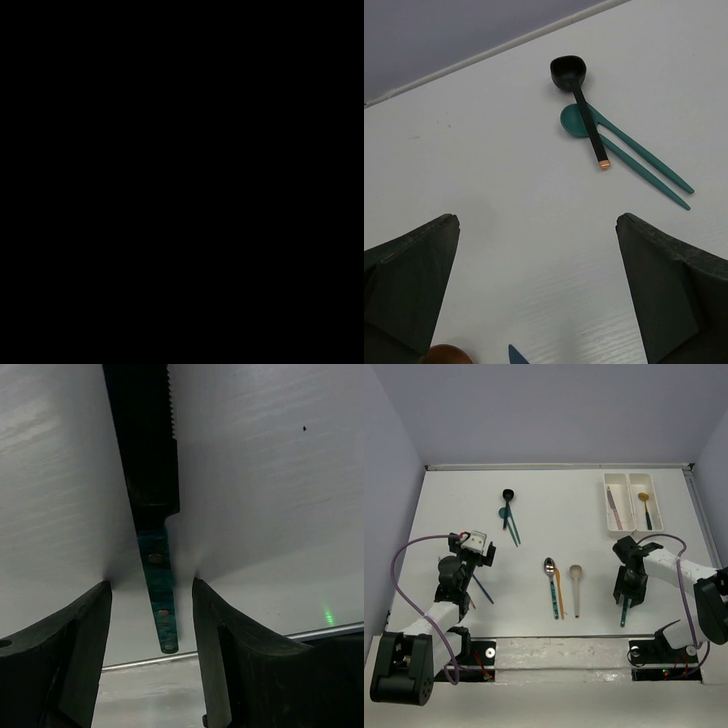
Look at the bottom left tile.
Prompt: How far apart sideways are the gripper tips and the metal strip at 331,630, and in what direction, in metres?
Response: right: 0.126

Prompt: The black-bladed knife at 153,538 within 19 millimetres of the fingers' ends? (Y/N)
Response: N

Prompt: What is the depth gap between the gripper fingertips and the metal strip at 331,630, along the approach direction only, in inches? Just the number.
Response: 0.4

